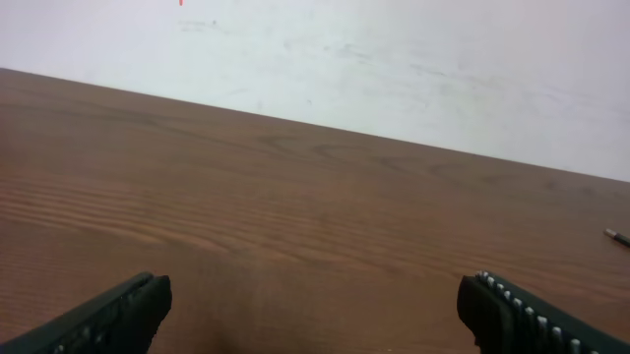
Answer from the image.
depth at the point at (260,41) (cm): 53
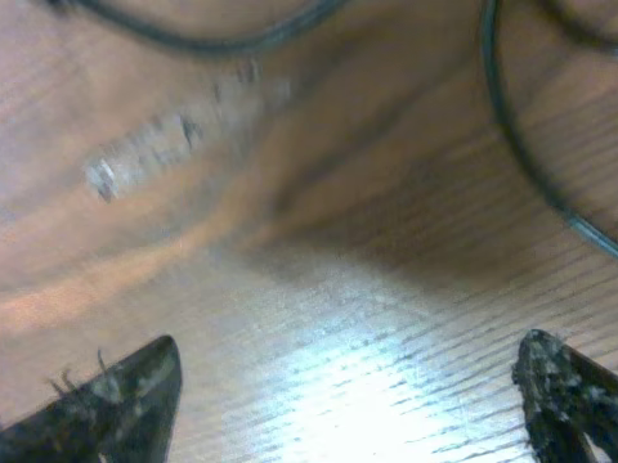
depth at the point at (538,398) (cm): 9
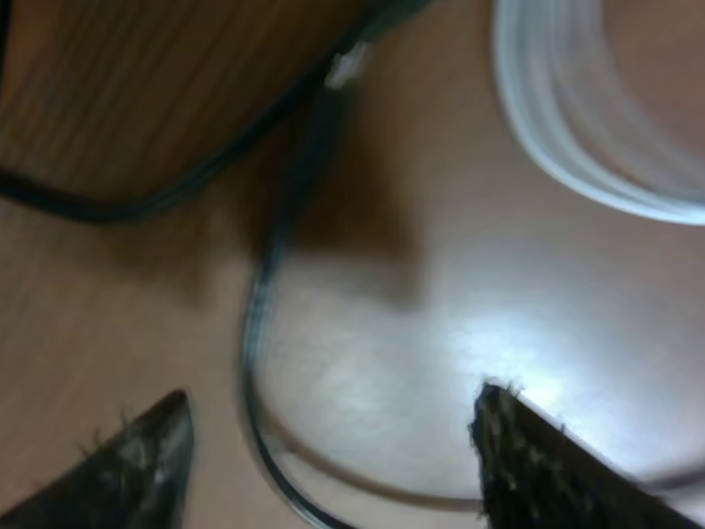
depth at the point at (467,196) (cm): 11
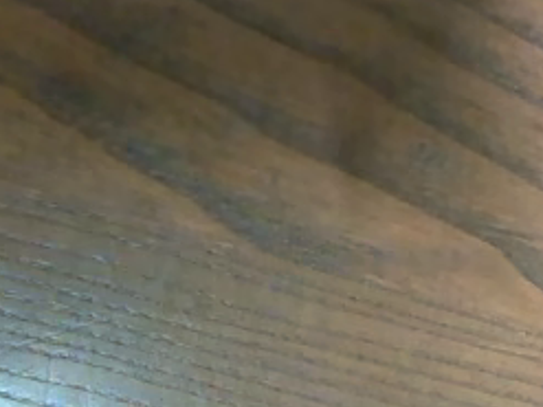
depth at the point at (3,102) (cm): 12
